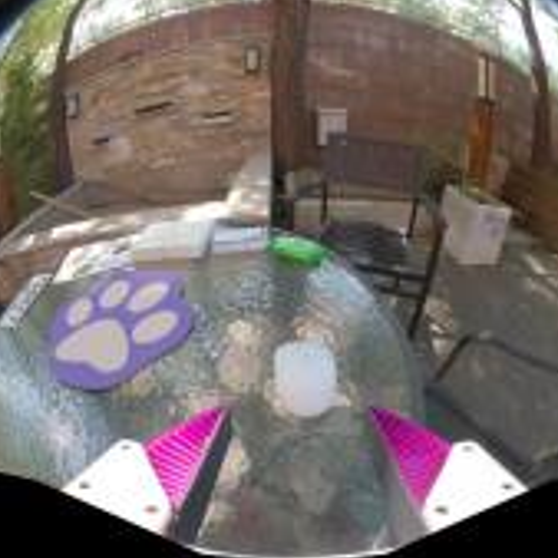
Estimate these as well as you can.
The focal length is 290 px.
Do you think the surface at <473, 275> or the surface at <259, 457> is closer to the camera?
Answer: The surface at <259, 457>.
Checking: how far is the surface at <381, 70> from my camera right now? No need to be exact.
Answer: 2.59 m.
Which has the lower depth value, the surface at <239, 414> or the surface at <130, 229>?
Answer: The surface at <239, 414>.
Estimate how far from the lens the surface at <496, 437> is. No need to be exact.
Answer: 0.47 m.
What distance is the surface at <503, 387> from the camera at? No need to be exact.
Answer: 1.00 m.
